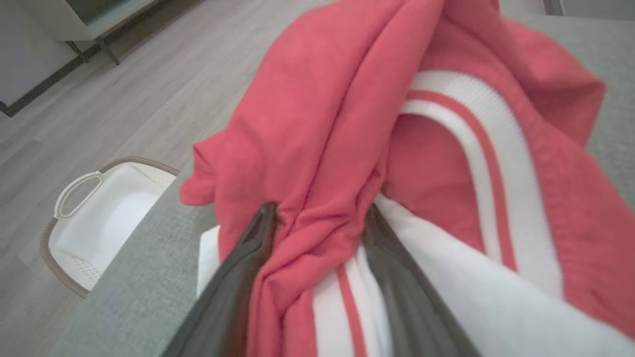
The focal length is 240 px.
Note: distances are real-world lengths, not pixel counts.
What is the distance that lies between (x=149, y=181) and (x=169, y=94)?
0.549 meters

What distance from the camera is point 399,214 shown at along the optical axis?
93 millimetres

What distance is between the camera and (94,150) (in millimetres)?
797

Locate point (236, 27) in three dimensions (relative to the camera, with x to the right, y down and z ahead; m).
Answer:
(-0.398, -0.799, 1.168)

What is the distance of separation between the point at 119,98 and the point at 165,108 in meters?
0.294

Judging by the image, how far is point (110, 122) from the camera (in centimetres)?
87.7

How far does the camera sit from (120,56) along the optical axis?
1220 mm

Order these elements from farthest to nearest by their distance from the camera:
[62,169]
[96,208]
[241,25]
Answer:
[241,25] > [62,169] > [96,208]

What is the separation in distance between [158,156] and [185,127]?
0.425 feet

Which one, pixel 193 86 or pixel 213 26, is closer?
pixel 193 86

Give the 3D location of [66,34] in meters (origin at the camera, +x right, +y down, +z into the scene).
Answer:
(-1.192, -0.739, 1.064)

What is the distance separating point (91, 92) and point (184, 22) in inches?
25.35

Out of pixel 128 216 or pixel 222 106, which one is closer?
pixel 128 216

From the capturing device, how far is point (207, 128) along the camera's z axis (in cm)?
75.9

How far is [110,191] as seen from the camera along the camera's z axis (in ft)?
1.653

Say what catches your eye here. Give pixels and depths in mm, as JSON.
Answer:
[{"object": "white basket", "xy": [109, 208], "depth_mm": 502}]

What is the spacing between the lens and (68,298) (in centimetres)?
50.1

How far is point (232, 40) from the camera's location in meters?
1.091
